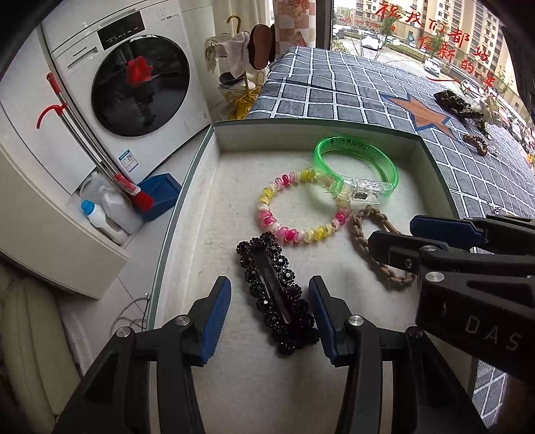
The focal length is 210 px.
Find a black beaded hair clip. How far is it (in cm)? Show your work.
Location: (270, 277)
Endpoints: (256, 302), (296, 284)
Size in pixels = sqrt((296 - 256)**2 + (302 - 284)**2) = 44 px
True size ~ 2.7 cm
Depth = focal length * true size / size in pixels = 210 * 2.7 / 44 = 12.9 cm
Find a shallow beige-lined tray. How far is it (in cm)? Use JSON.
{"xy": [249, 389], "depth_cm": 10.1}
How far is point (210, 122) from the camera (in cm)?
110.4
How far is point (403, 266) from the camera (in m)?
0.088
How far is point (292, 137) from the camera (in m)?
0.179
